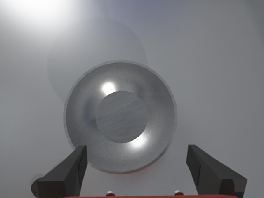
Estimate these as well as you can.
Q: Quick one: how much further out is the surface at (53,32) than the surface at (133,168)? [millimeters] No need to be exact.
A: 61mm
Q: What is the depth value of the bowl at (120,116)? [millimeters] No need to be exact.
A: 253mm
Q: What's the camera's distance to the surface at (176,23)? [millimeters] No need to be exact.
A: 278mm
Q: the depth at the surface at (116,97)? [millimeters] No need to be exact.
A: 257mm
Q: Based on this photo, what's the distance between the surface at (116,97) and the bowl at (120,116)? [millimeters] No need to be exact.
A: 26mm
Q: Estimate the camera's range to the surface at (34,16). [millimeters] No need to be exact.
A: 276mm
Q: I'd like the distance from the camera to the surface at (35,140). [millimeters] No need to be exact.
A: 251mm
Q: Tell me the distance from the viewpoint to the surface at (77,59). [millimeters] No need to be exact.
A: 268mm
